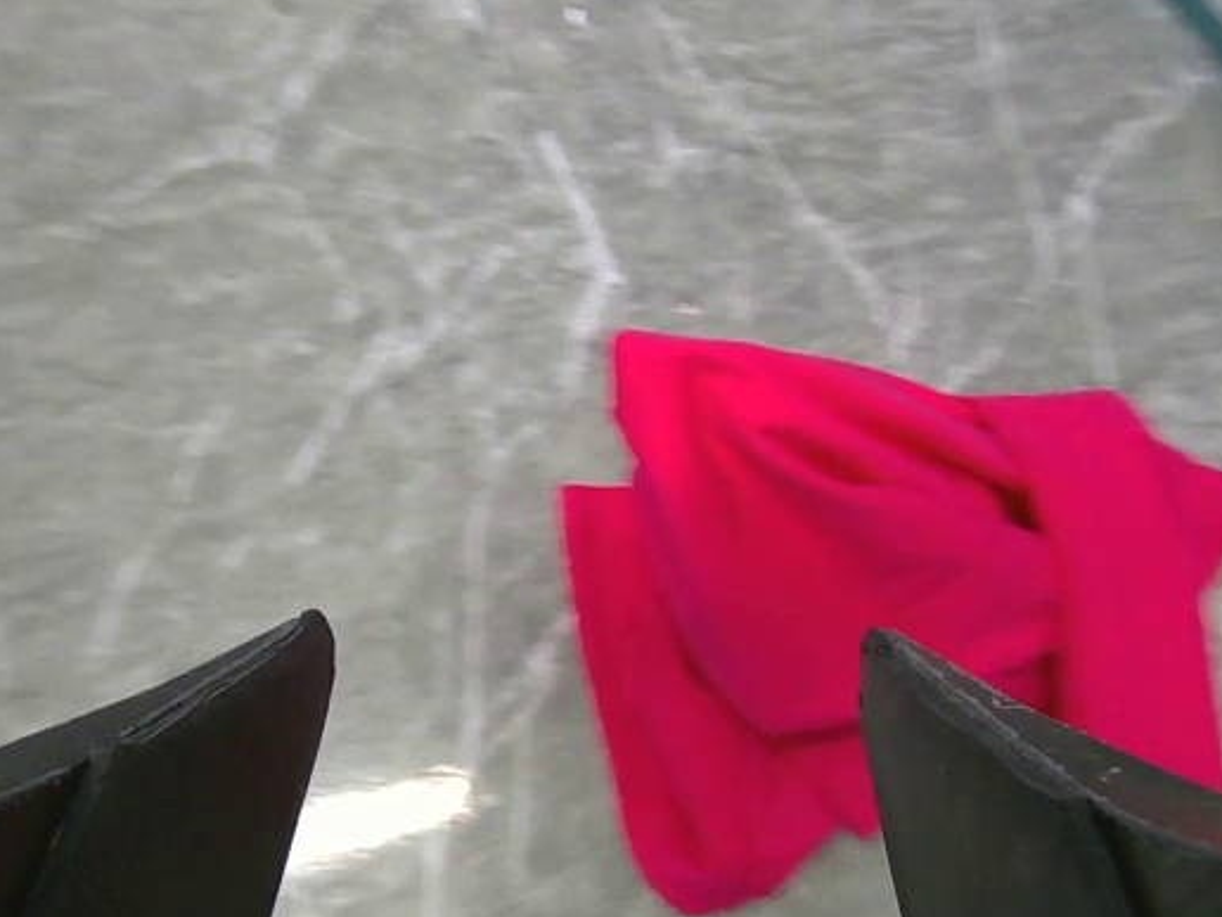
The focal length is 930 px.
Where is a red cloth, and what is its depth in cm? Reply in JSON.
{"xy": [813, 503], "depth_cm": 29.6}
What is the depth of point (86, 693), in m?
0.347
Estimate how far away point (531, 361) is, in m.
0.422
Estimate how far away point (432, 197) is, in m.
0.453
